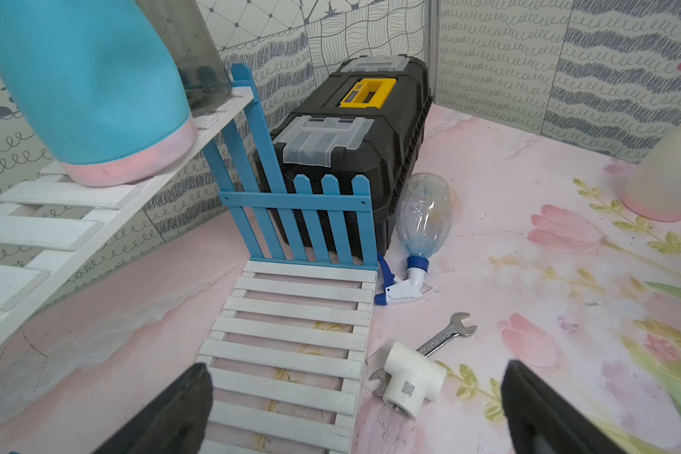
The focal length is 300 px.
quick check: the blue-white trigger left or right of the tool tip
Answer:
right
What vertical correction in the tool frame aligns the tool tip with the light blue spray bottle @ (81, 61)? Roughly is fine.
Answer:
up 8 cm
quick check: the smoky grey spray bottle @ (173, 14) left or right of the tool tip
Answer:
left
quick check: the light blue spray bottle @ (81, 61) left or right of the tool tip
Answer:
left
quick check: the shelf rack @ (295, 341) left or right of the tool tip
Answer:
left
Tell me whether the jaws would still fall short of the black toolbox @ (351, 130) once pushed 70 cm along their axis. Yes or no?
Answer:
no
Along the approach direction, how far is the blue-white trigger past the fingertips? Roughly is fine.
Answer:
33 cm
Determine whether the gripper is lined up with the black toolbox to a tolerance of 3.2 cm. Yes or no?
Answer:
yes
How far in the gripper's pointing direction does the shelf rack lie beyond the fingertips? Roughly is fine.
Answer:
21 cm
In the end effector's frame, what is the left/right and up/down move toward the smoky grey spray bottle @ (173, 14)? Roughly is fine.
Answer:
left 14 cm, up 11 cm
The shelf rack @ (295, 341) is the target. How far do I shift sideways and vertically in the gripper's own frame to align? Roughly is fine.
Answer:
left 8 cm, down 22 cm
